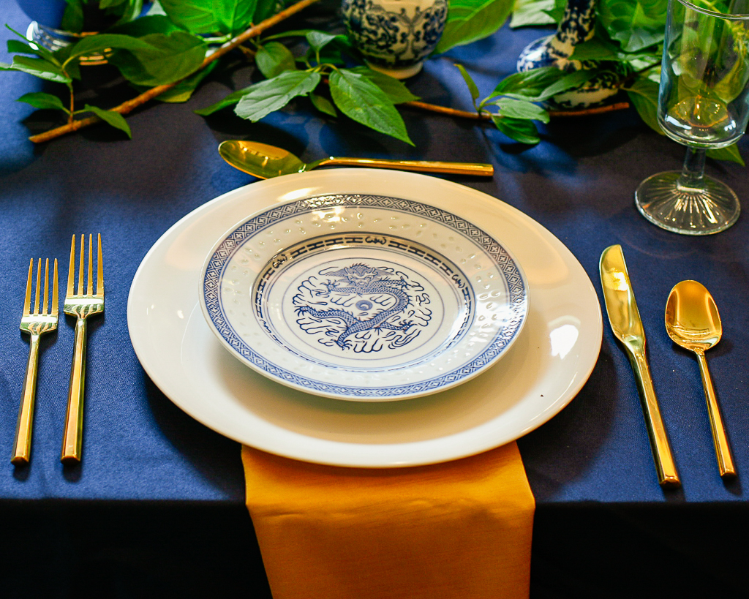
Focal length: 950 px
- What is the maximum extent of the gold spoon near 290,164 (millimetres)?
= 205
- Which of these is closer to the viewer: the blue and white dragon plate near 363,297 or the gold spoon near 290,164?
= blue and white dragon plate
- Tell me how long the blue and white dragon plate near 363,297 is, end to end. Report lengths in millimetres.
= 197
